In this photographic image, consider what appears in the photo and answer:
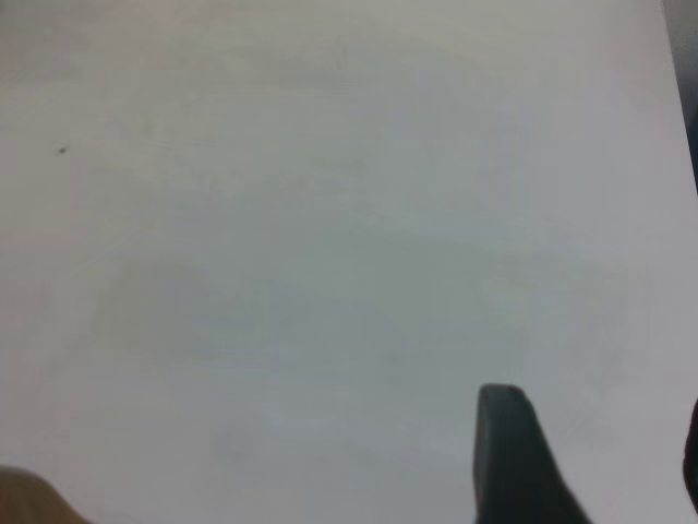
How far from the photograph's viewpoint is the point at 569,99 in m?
0.593

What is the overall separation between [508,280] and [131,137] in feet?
1.051

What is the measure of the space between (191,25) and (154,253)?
0.244m

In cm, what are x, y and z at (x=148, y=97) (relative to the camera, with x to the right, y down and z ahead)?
(-16.4, -14.4, 56.4)

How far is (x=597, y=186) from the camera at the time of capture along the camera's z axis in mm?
545

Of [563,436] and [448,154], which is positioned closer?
[563,436]

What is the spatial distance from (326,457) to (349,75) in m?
0.338

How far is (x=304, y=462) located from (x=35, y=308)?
215 mm

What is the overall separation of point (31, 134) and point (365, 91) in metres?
0.278

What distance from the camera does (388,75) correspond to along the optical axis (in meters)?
0.595

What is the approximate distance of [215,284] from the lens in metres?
0.478

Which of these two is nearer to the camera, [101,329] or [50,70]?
[101,329]

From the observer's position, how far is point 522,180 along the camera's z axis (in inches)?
21.39

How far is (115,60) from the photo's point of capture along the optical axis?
58.3 centimetres

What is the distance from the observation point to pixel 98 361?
0.443 meters

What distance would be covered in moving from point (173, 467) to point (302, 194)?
225 mm

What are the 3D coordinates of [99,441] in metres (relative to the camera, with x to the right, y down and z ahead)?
(-0.151, 0.108, 0.417)

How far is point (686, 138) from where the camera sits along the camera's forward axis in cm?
57.8

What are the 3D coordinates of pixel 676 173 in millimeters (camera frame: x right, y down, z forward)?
(277, -79, 557)

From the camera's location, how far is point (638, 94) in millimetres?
602

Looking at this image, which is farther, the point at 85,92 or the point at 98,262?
the point at 85,92
